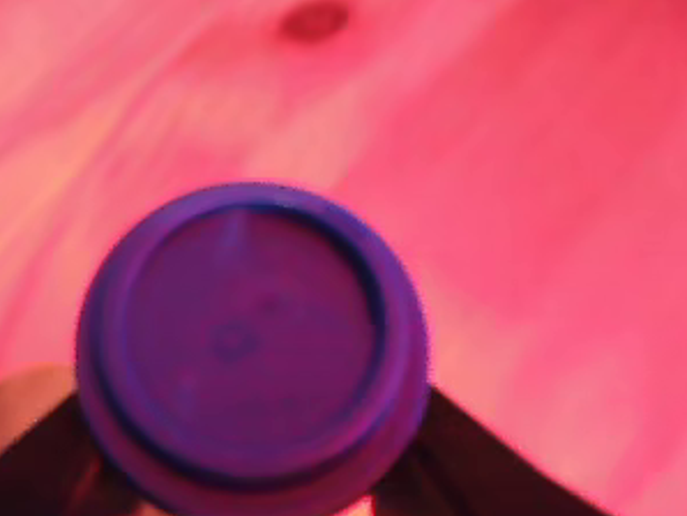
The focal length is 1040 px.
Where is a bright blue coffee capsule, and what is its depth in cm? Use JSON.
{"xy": [254, 383], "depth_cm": 9.0}
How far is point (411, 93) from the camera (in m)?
0.240
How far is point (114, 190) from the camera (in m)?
0.225
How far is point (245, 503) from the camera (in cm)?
8.8
